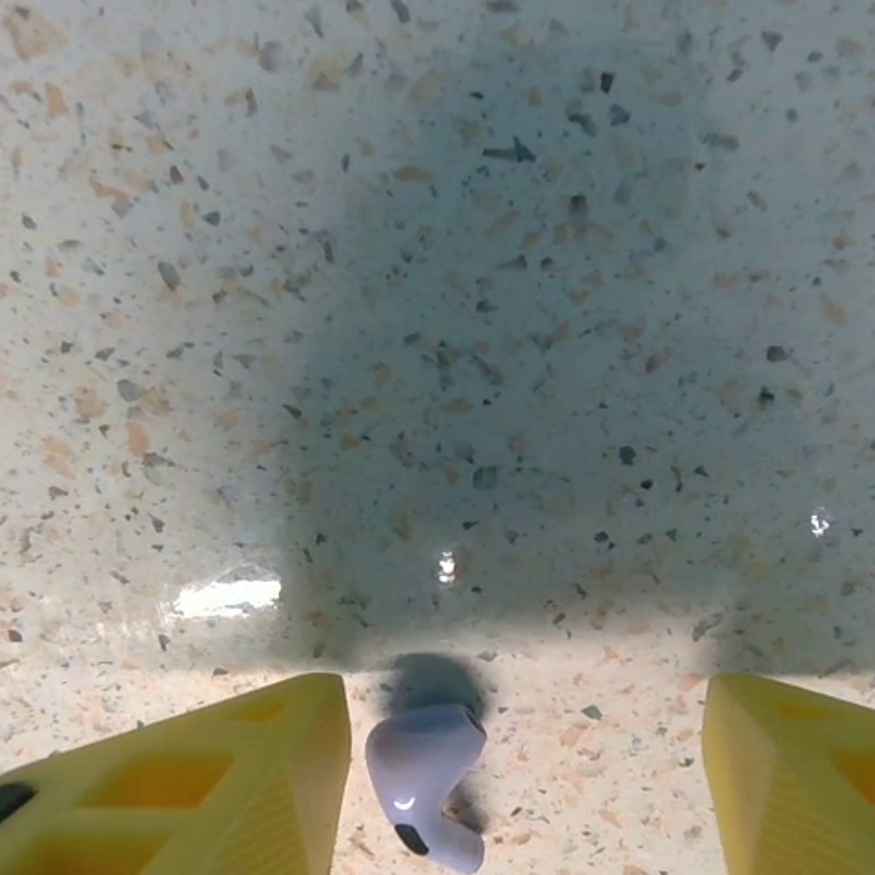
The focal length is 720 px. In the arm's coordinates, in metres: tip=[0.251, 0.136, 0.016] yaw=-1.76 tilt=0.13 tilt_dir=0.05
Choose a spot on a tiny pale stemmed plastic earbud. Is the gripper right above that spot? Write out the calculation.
Tiny pale stemmed plastic earbud: at (422, 751)
Spot straight below the gripper: (526, 670)
Gap right in the picture ≈ -0.014 m
Gap up in the picture ≈ -0.008 m
Picture right, in the arm's axes = (cos(yaw), sin(yaw)) = (cos(-1.76), sin(-1.76)) = (-0.188, -0.982)
Picture up, in the arm's axes = (-sin(yaw), cos(yaw)) = (0.982, -0.188)
Move = gap right · picture right + gap up · picture up = -0.014 · (-0.188, -0.982) + (-0.008) · (0.982, -0.188) = (-0.005, 0.015) m
New position = tip + move = (0.251, 0.136) + (-0.005, 0.015) = (0.246, 0.151) m
Distance to move = √((-0.005)² + 0.015²) = 0.016 m
Lined up (within 0.02 m)? 0.016 < 0.02, so yes
